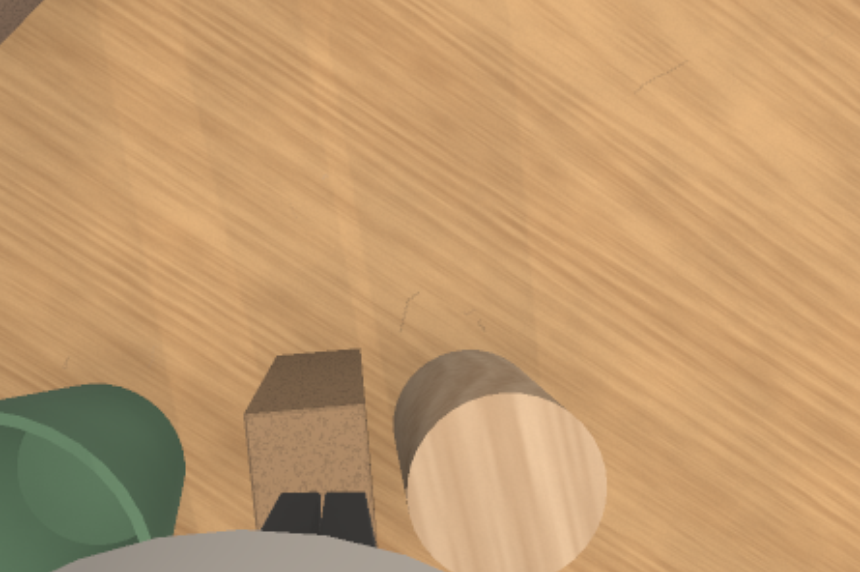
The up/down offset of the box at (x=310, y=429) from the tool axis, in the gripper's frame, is 0.6 inches up.
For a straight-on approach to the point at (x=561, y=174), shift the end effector 3.0 inches to the right and 3.3 inches up.
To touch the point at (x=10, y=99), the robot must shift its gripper 4.3 inches to the left, 4.3 inches up and 3.9 inches forward.
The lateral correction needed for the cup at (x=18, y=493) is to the left.
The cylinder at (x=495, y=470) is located 2.3 inches from the end effector's fingertips.
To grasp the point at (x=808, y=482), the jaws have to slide right.
